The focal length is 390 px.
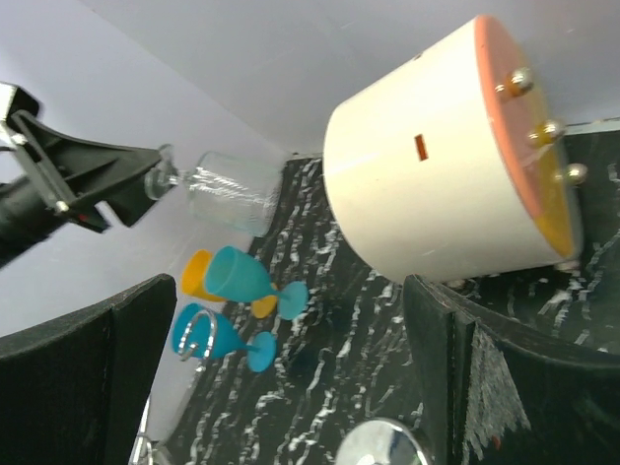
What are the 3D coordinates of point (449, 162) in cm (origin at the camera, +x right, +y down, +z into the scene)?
(10.9, -5.5, 30.2)

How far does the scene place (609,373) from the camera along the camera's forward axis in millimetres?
51

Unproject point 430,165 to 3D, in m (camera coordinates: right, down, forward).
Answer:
(0.097, -0.054, 0.313)

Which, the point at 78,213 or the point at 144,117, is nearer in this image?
the point at 78,213

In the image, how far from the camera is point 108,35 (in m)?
0.72

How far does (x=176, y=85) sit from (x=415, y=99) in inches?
24.68

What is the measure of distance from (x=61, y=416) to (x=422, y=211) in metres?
0.30

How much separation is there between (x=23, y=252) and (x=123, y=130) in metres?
0.46

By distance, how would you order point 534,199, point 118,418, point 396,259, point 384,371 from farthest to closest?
point 384,371, point 396,259, point 534,199, point 118,418

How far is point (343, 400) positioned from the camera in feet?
1.81

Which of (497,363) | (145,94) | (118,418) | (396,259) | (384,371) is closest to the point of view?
(497,363)

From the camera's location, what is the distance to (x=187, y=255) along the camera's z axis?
0.85 metres

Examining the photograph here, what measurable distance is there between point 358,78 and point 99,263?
23.00 inches

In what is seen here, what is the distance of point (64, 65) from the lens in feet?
2.22

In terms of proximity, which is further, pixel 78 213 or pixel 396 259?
pixel 396 259

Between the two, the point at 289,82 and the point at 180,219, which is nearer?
the point at 289,82

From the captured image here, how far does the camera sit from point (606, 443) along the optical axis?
0.06 meters

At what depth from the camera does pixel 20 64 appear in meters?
0.64

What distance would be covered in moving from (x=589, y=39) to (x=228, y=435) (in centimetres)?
77.1

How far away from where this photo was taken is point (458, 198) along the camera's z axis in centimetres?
30.8

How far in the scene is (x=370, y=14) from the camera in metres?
0.49

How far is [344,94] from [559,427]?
655 mm

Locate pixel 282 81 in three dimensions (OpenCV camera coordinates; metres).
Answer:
(-0.049, -0.271, 0.696)
